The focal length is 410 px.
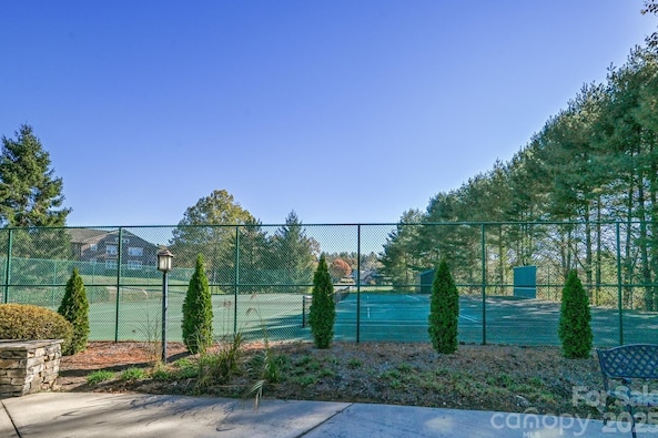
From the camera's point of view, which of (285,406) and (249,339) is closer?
(285,406)

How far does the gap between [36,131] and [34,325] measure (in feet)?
80.3

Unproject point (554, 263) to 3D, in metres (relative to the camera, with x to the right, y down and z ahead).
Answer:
(10.87, 2.14, 19.60)

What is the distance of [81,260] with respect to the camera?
1107 centimetres

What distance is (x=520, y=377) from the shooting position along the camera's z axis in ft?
17.4

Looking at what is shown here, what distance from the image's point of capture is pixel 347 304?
59.4 ft

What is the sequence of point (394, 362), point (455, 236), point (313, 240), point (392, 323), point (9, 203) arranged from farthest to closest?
1. point (9, 203)
2. point (455, 236)
3. point (392, 323)
4. point (313, 240)
5. point (394, 362)

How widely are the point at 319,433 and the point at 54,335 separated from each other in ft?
15.0

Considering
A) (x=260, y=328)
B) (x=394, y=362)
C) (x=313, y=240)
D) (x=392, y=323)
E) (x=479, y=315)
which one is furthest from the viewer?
(x=479, y=315)

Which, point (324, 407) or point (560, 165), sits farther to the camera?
point (560, 165)

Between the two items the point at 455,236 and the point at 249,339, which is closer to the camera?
the point at 249,339

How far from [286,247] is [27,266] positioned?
707cm

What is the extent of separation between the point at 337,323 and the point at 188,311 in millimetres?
5876

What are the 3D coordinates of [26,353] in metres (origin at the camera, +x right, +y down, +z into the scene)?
(-3.57, 1.58, 4.84)

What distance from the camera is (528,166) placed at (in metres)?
19.8

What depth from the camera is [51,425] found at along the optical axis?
152 inches

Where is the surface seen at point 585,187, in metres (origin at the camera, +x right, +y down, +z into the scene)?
(10.87, -1.31, 17.18)

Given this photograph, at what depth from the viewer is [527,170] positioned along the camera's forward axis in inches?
786

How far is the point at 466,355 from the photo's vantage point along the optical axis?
20.6 ft

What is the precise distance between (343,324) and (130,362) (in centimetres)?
676

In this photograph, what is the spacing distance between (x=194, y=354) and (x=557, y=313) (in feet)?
38.8

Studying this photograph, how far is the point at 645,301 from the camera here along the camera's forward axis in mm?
11405

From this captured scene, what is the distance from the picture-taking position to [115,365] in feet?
20.2
